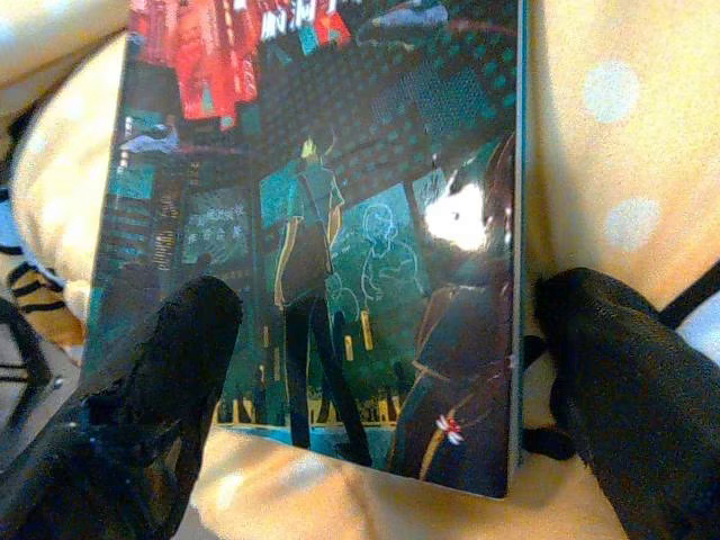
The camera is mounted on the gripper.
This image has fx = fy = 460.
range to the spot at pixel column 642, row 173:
3.5 inches
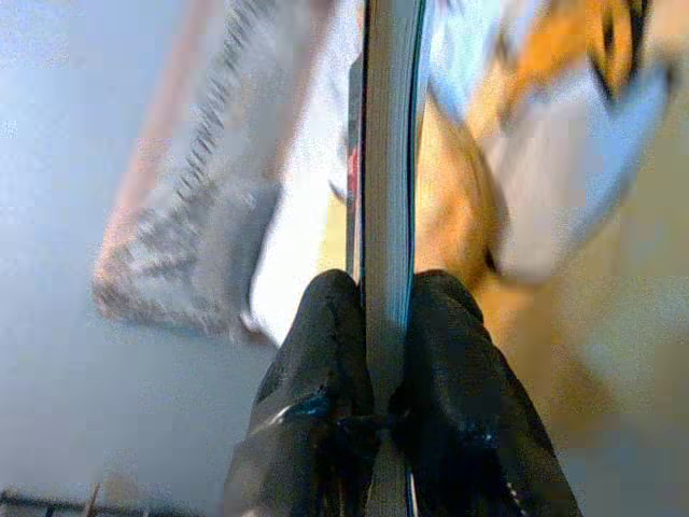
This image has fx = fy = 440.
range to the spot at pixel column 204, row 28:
32.6 inches
